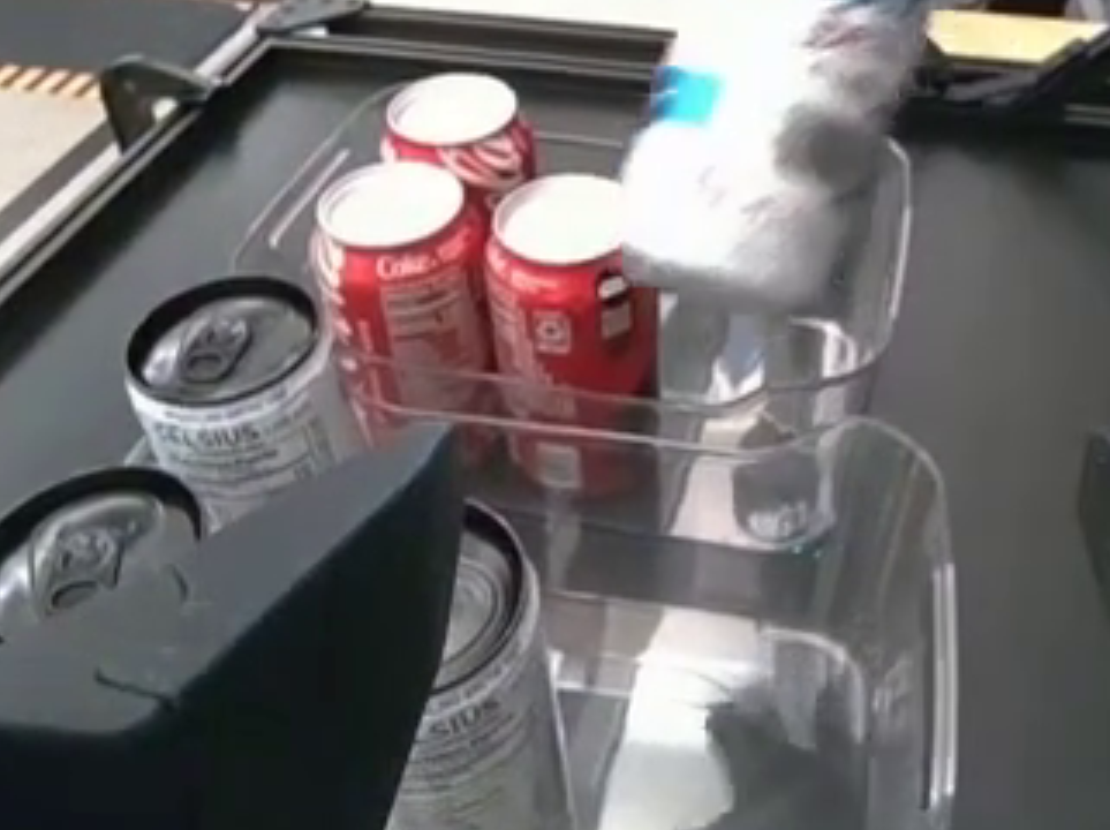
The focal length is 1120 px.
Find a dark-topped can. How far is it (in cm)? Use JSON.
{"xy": [236, 395], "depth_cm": 30.1}
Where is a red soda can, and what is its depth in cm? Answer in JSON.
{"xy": [575, 312], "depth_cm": 40.4}
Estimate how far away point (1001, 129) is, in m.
0.720
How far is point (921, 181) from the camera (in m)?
0.681
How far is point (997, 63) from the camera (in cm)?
74.8
